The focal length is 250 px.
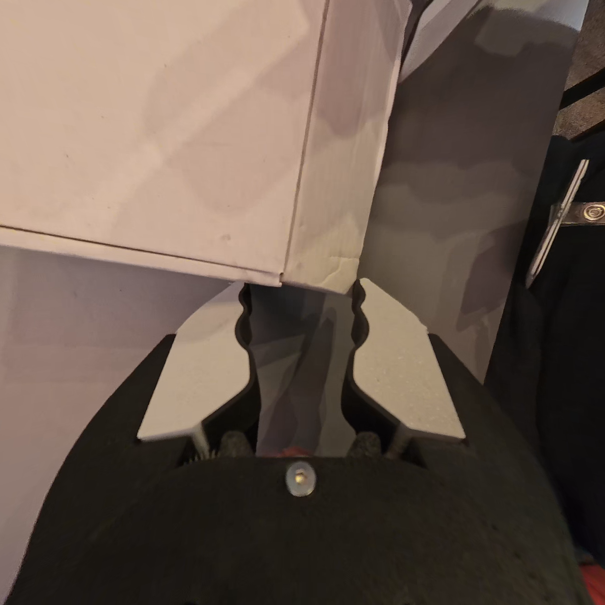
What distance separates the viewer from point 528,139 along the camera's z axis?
19.5 cm

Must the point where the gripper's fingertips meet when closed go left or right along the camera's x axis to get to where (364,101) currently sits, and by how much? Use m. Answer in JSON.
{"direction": "right", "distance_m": 0.028}

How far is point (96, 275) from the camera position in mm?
130

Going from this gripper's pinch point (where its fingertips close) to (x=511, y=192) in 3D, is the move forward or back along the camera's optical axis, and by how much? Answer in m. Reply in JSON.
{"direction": "forward", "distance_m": 0.052}

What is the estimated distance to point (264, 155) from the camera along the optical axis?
94 mm

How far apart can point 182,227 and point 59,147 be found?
4.0 cm

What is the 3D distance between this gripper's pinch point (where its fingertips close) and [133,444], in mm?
102

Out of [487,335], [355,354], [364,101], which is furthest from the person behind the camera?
[487,335]

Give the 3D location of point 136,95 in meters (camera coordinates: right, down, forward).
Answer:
(-0.053, -0.066, 0.081)

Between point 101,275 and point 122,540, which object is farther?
point 101,275

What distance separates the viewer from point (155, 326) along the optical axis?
13.8 cm

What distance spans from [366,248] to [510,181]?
132 mm

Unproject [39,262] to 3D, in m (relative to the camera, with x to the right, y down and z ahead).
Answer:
(-0.128, -0.020, 0.123)

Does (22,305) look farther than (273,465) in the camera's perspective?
Yes

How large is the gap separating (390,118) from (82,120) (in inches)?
6.50

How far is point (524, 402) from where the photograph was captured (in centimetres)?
19.8

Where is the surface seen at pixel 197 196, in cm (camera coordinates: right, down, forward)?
(-3.7, -3.7, 8.9)

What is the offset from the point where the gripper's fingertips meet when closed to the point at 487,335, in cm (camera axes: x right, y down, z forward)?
(14.4, 3.6, 5.5)

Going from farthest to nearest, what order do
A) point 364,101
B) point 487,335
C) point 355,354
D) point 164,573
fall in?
point 487,335 > point 364,101 > point 355,354 > point 164,573

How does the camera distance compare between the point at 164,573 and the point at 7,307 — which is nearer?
the point at 164,573

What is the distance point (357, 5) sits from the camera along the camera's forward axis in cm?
10.3

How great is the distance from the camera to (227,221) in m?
0.09

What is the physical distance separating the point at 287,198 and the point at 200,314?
5.7 cm

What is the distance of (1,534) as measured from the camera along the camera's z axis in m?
0.13

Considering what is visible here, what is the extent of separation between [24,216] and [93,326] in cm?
7.1

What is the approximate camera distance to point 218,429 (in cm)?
6.5

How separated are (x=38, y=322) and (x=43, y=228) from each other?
0.07m
